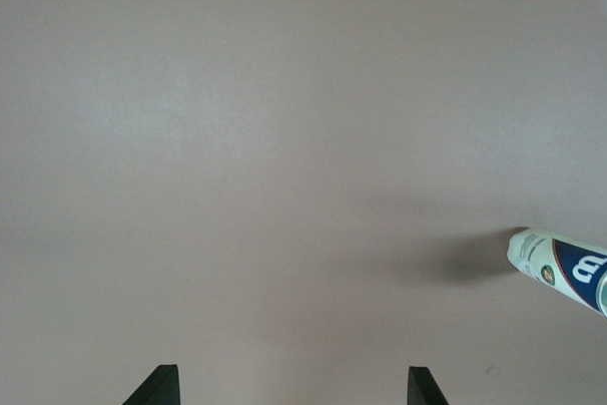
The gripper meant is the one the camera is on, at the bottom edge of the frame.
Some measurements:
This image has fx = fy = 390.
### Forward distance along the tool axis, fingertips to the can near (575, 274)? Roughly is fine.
0.30 m

